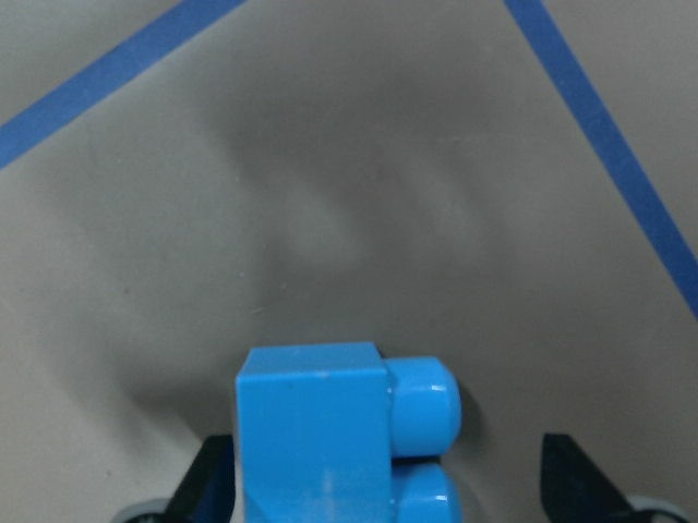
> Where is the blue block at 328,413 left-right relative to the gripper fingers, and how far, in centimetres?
Left 1.8 centimetres.
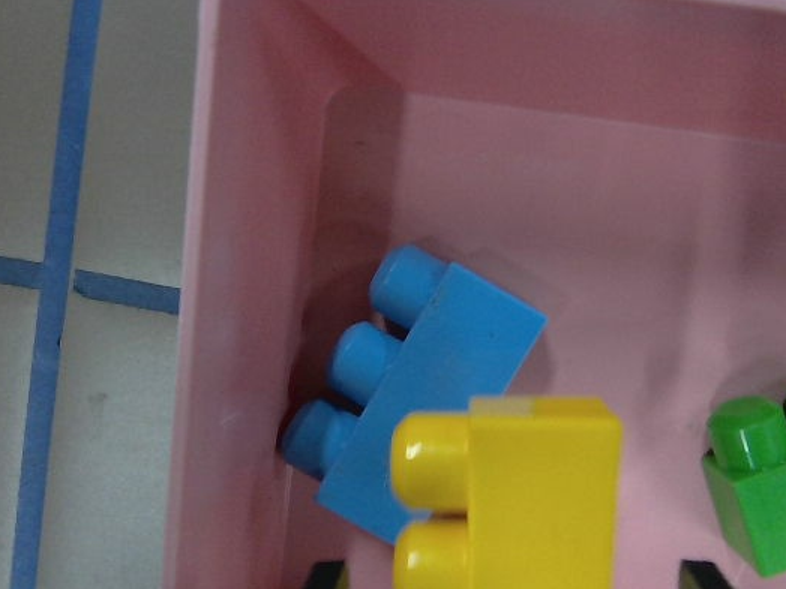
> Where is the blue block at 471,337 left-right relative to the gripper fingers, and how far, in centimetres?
Left 1.2 centimetres.
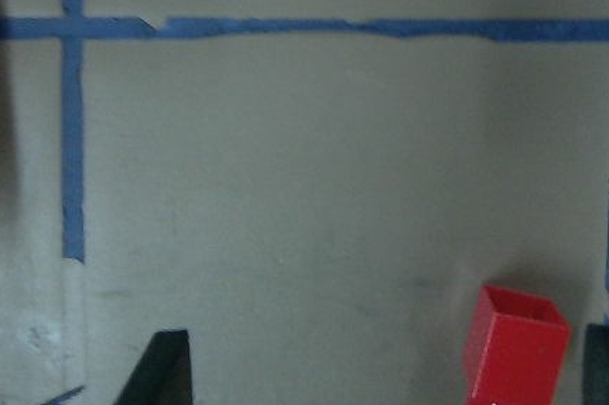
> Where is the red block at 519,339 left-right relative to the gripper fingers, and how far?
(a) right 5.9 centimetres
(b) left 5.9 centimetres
a
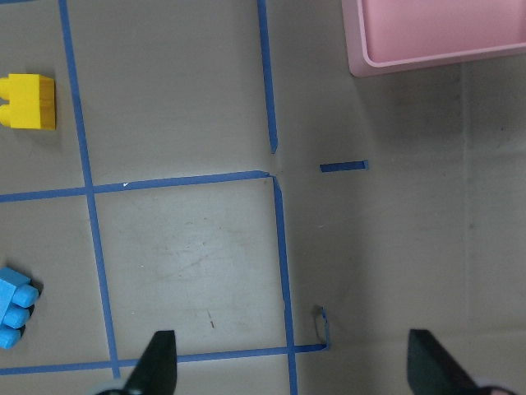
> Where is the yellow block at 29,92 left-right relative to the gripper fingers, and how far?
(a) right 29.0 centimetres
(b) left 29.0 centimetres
b
